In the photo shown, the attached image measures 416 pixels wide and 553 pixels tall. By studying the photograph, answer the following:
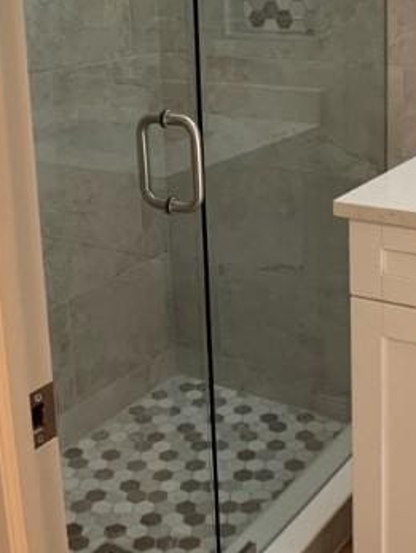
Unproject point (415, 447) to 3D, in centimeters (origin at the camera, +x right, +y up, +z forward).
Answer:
(41, -33, 188)

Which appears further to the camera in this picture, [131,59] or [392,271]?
[131,59]

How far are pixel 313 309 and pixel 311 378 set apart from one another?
19 cm

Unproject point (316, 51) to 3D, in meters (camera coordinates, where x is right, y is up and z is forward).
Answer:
(0.27, 0.57, 2.36)

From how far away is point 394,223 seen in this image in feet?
5.73

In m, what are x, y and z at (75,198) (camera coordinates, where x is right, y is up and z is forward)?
(-0.32, 0.19, 2.37)

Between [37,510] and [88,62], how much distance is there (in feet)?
4.81

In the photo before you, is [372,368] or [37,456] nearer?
[37,456]

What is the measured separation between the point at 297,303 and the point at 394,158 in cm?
46

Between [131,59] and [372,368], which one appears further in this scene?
[131,59]

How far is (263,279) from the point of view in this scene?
2457 mm

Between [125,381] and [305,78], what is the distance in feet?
3.05

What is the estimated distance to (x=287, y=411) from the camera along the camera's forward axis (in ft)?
8.43

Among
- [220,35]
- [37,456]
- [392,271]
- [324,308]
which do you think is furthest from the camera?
[324,308]

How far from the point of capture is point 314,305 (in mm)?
2559

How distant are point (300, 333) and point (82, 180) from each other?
0.71 m

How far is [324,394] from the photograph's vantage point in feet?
8.55

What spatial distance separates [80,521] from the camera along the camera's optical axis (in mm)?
2286

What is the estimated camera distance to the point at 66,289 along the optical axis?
8.11ft

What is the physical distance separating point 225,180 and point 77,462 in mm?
776

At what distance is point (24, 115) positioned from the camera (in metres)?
0.89

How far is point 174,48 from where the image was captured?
2.13 m

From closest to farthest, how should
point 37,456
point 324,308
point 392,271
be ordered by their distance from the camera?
point 37,456 < point 392,271 < point 324,308
